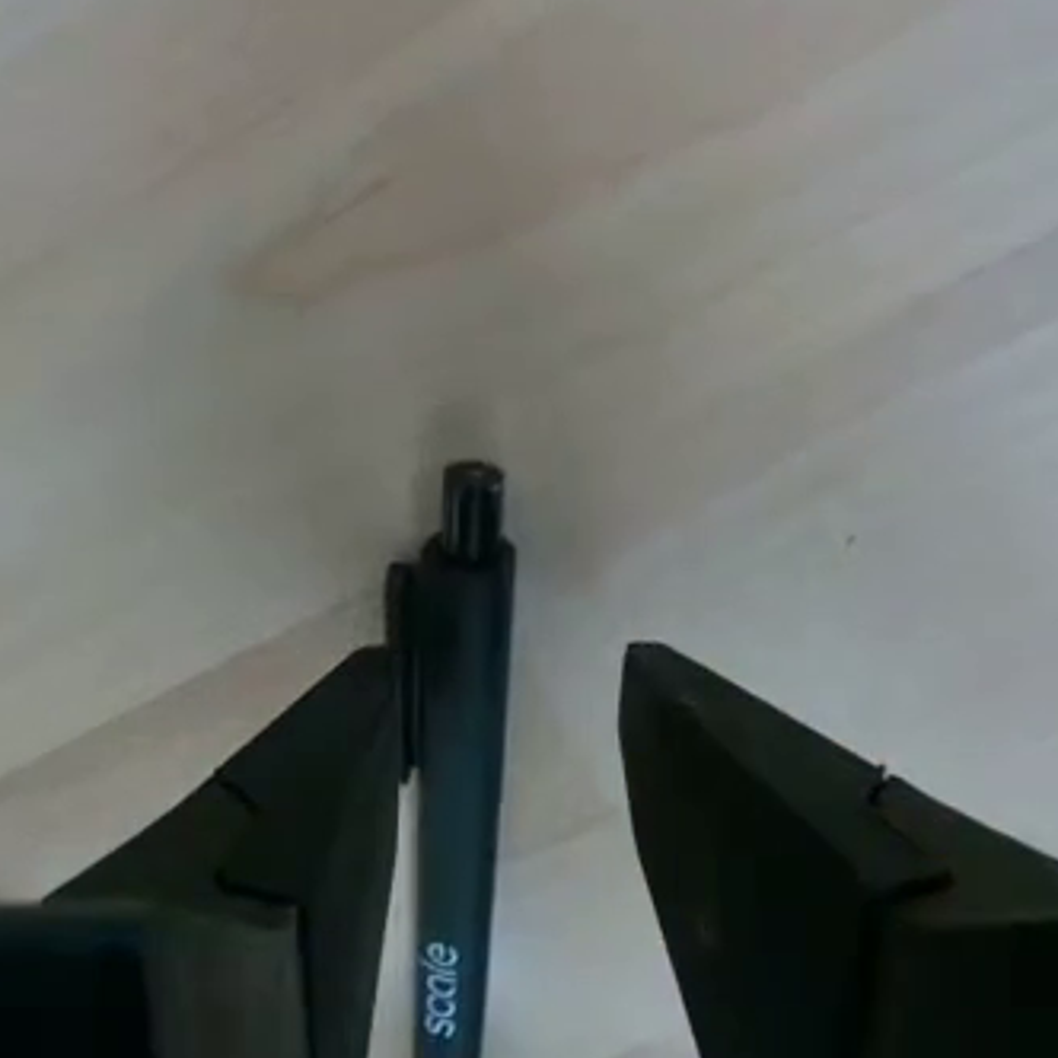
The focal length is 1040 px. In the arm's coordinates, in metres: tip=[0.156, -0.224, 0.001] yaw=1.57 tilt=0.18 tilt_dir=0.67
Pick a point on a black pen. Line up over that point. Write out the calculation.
Black pen: pixel (457, 769)
Spot straight below the gripper: (488, 655)
Gap right in the picture ≈ -0.003 m
Gap up in the picture ≈ -0.016 m
Picture right, in the arm's axes = (cos(yaw), sin(yaw)) = (cos(1.57), sin(1.57)) = (0.001, 1.000)
Picture up, in the arm's axes = (-sin(yaw), cos(yaw)) = (-1.000, 0.001)
Move = gap right × picture right + gap up × picture up = -0.003 × (0.001, 1.000) + (-0.016) × (-1.000, 0.001) = (0.016, -0.003) m
New position = tip + move = (0.156, -0.224) + (0.016, -0.003) = (0.172, -0.227) m
Length of the move = √(0.016² + (-0.003)²) = 0.016 m
Already lined up (within 0.02 m)? 0.016 < 0.02, so yes
